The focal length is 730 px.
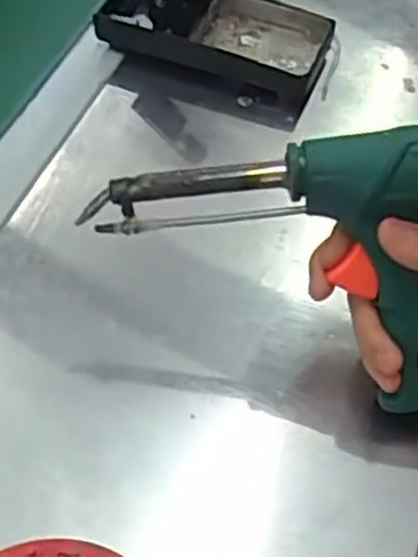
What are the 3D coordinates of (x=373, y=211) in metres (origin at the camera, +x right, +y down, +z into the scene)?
(0.077, -0.031, 0.347)

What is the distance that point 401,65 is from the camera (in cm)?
59.5

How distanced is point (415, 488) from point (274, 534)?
0.08 metres

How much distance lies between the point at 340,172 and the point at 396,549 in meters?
0.19

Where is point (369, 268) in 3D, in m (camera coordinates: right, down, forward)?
(0.080, -0.005, 0.366)

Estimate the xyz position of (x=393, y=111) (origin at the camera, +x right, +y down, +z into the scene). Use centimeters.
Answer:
(14.3, -12.7, 57.9)

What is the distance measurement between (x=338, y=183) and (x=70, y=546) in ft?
0.71

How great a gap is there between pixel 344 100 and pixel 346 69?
0.102ft

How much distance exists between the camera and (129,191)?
363 mm

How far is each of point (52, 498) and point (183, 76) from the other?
0.35 m

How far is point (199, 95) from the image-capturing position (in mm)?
593

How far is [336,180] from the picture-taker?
13.59 inches

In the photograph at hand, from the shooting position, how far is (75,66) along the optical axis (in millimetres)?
612

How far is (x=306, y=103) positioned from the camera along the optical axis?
1.845 ft

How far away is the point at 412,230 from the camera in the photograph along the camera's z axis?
1.117 ft

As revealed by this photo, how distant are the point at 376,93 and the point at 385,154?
259 mm

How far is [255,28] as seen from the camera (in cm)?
60.8

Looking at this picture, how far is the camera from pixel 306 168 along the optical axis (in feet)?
1.14
